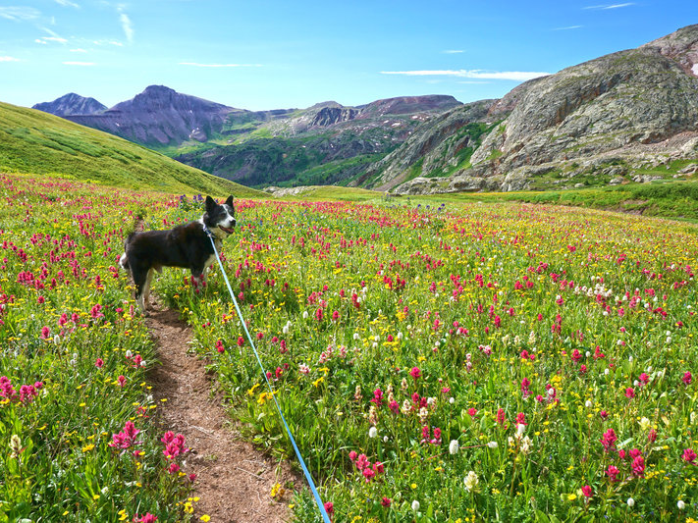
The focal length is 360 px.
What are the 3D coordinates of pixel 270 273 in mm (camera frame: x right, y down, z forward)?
(-1840, 278, 8367)

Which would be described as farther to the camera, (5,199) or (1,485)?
(5,199)

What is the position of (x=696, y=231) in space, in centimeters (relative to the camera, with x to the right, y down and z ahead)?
(1945, -170, 2040)

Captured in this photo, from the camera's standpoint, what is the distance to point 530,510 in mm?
2864

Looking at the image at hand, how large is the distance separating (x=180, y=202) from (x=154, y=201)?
5.42ft

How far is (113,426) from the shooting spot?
3.74 m

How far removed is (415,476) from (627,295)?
237 inches

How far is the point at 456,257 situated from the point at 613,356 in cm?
535

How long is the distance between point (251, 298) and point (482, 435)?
17.0 ft

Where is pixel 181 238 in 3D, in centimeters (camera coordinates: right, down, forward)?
(-366, -49, 778)

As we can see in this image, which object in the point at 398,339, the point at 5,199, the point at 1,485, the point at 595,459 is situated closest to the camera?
the point at 1,485

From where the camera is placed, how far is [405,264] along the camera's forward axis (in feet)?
30.1

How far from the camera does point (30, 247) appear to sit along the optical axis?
8.95 m

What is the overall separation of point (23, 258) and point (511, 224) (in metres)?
18.0

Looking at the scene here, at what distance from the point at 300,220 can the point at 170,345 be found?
10299 mm

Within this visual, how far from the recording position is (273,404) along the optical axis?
14.0 ft

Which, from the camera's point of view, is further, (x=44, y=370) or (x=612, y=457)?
(x=44, y=370)

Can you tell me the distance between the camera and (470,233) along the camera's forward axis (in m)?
13.6

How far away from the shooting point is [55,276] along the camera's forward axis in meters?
7.51

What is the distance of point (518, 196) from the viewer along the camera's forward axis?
7019cm

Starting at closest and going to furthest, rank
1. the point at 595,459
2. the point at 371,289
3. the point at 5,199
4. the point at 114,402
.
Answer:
the point at 595,459 < the point at 114,402 < the point at 371,289 < the point at 5,199

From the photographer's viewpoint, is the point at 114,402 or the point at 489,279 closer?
the point at 114,402

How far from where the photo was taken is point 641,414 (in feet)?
12.5
